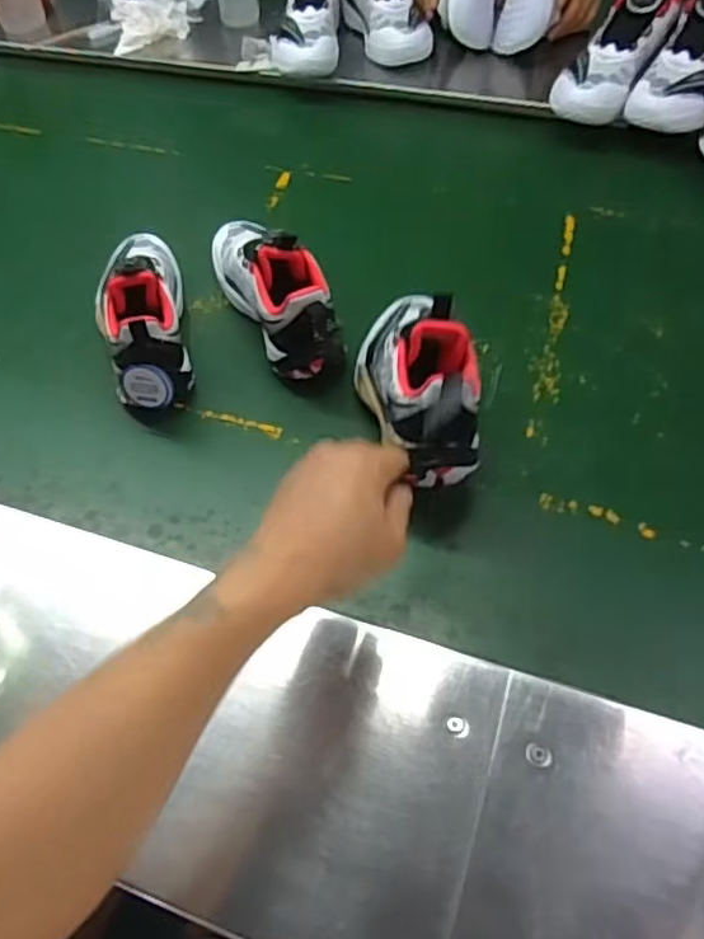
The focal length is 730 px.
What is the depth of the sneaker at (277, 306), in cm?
77.1
